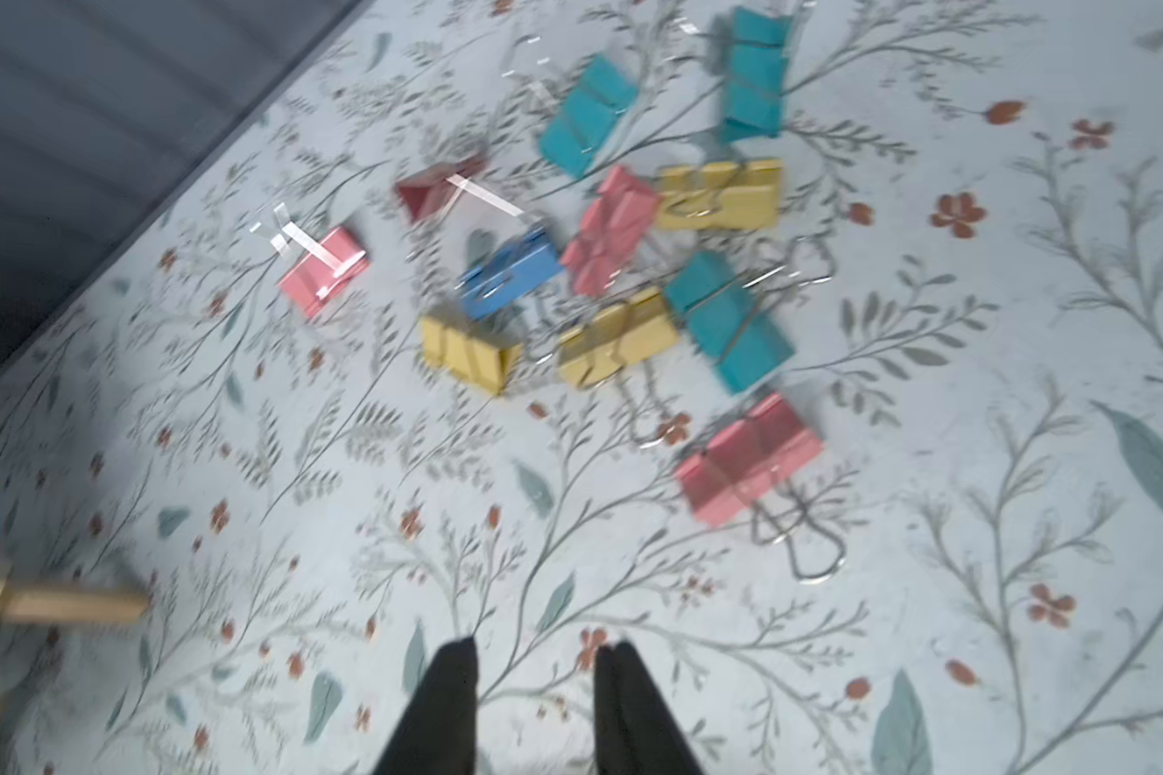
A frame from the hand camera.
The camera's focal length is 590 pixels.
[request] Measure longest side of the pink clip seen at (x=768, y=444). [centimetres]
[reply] 5.1 cm
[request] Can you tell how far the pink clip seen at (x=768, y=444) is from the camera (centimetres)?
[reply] 21.7 cm
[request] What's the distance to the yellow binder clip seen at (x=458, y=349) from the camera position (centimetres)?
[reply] 28.8 cm
